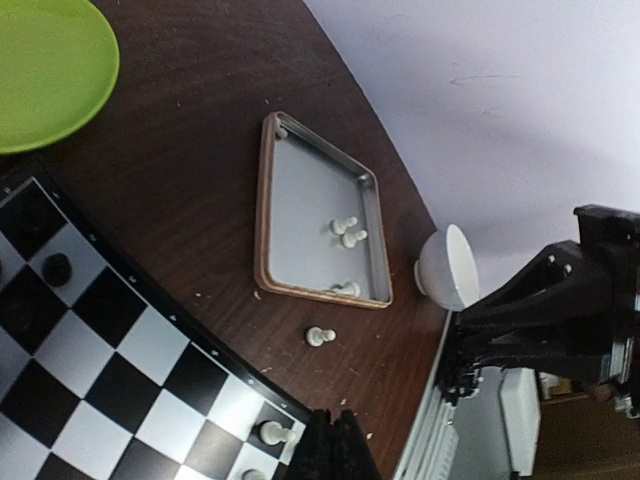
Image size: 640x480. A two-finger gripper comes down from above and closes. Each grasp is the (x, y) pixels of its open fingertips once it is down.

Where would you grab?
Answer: [[325, 224], [357, 225]]

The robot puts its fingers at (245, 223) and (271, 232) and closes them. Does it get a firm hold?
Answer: Yes

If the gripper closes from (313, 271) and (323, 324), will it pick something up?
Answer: Yes

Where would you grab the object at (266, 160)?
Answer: [[242, 198], [276, 206]]

